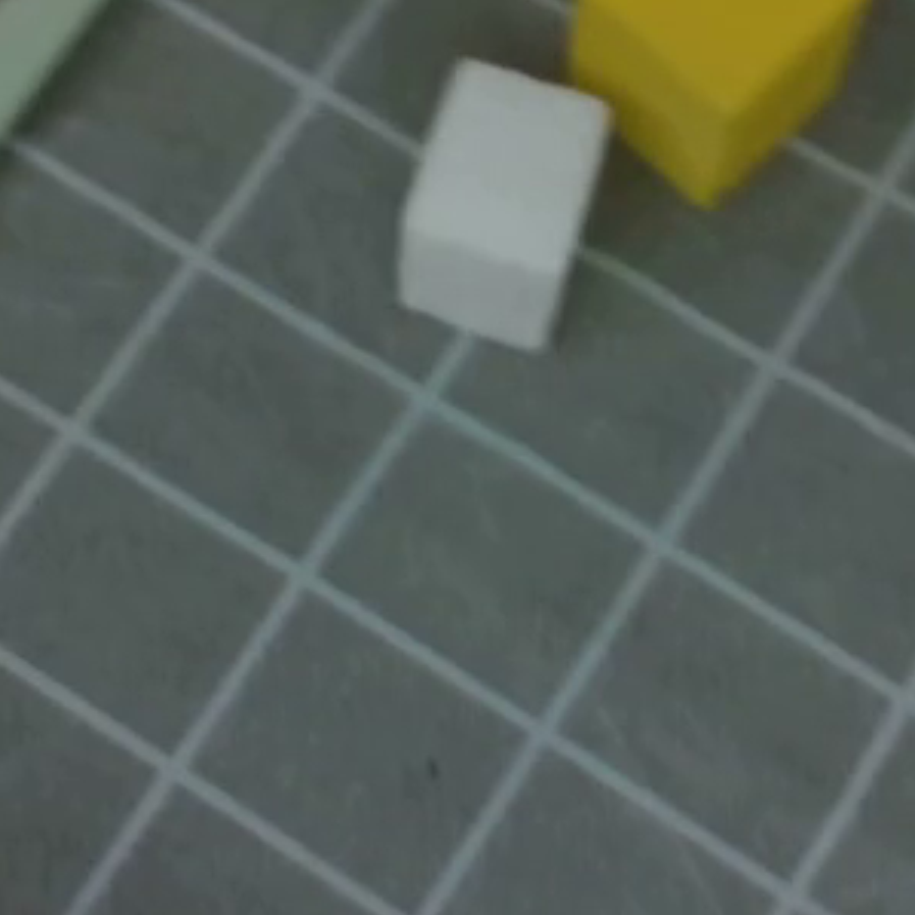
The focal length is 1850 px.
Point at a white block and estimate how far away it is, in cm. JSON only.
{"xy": [509, 169], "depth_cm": 30.1}
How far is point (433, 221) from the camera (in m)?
0.30
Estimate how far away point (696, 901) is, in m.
0.31
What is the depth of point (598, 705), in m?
0.32
